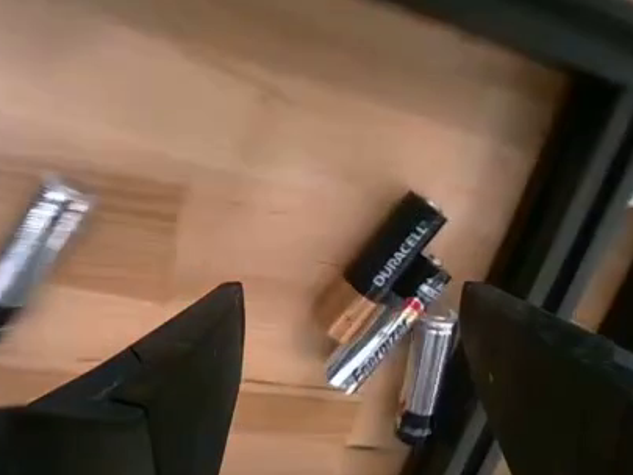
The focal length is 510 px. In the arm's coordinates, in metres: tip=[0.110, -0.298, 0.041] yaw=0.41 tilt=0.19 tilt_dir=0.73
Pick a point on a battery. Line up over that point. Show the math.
Battery: at (435, 324)
Where the gripper would land: (320, 234)
Gap right in the image: about 0.037 m
Gap up in the image: about -0.031 m
Image right, in the arm's axes = (cos(yaw), sin(yaw)) = (cos(0.41), sin(0.41)) = (0.917, 0.399)
Image up, in the arm's axes = (-sin(yaw), cos(yaw)) = (-0.399, 0.917)
Move = gap right * image right + gap up * image up = 0.037 * (0.917, 0.399) + (-0.031) * (-0.399, 0.917) = (0.046, -0.014) m
New position = tip + move = (0.110, -0.298) + (0.046, -0.014) = (0.156, -0.312) m
Length of the move = sqrt(0.046^2 + (-0.014)^2) = 0.048 m
Lined up before moving (within 0.02 m)? 0.048 >= 0.02, so no
